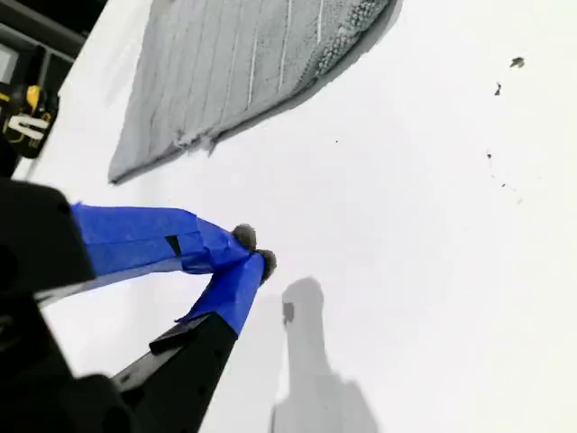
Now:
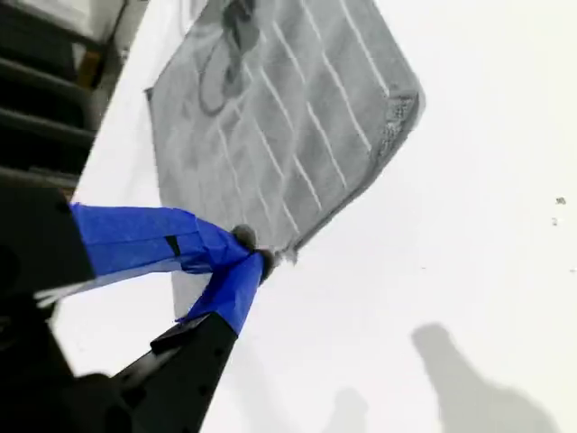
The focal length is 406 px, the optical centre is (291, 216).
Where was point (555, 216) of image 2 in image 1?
[503, 84]
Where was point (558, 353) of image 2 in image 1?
[444, 258]
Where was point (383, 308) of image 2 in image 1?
[285, 186]
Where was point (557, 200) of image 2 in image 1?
[513, 61]
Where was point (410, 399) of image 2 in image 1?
[278, 288]
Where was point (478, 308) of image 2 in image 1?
[376, 194]
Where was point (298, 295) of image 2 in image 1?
[215, 165]
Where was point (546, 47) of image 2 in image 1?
out of view
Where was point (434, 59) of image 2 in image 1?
out of view
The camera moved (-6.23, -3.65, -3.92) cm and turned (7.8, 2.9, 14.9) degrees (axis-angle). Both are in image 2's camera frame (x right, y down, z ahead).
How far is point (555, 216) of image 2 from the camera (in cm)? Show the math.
Match in image 1: (503, 84)
Lens distortion: small
Without the rotation = (503, 84) rotated by (-7.8, -2.9, -14.9) degrees = (438, 101)
Disparity in x = 438 - 555 = -117 px
Pixels from centre = 438 - 291 = 147 px
Depth = (focal length · move right - pixels from centre · move ahead) / disparity = (406 · (-6.23) - 147 · (-3.92)) / (-117) = (-2529.38 - (-576.24)) / (-117) = -1953.14 / (-117) = 16.7 cm
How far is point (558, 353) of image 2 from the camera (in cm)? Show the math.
Match in image 1: (444, 258)
Lens distortion: small
Without the rotation = (444, 258) rotated by (-7.8, -2.9, -14.9) degrees = (436, 275)
Disparity in x = 436 - 558 = -122 px
Pixels from centre = 436 - 291 = 145 px
Depth = (focal length · move right - pixels from centre · move ahead) / disparity = (406 · (-6.23) - 145 · (-3.92)) / (-122) = (-2529.38 - (-568.4)) / (-122) = -1960.98 / (-122) = 16.1 cm
